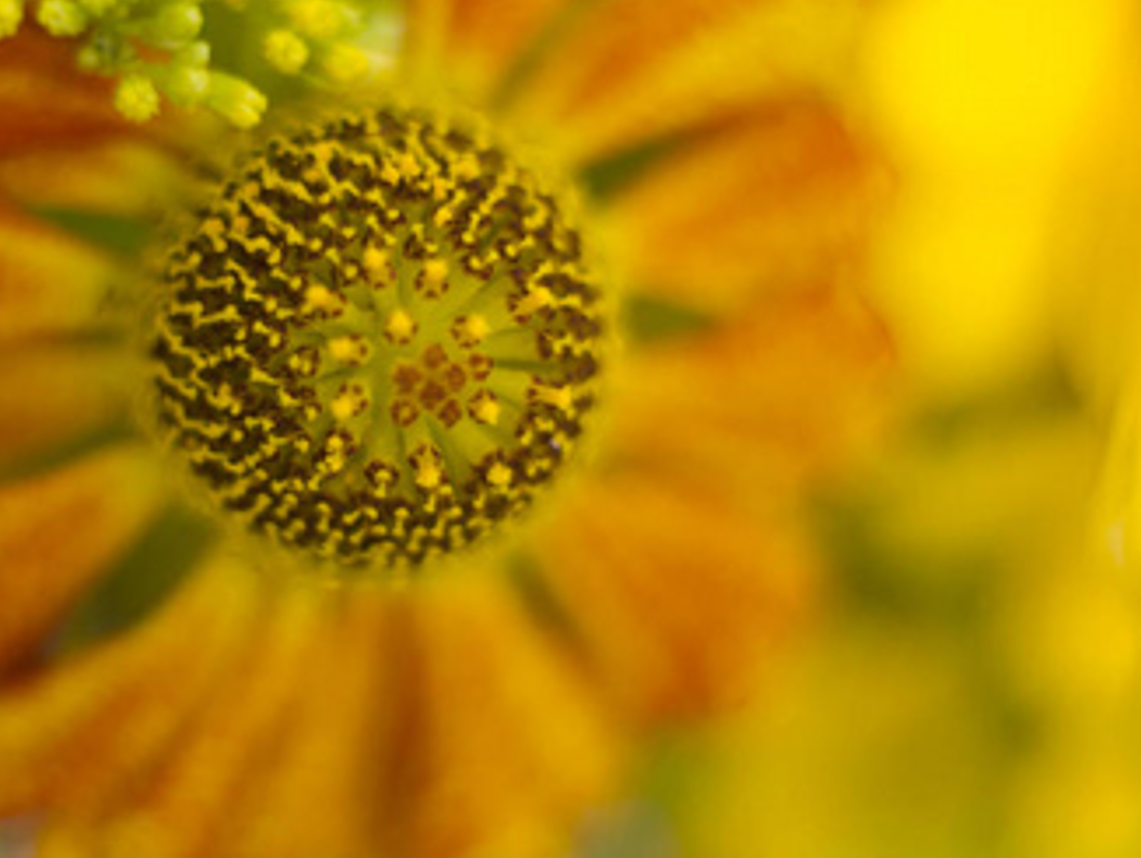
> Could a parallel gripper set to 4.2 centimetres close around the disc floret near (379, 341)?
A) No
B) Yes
B)
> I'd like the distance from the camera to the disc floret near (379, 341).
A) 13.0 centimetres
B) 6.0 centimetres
A)
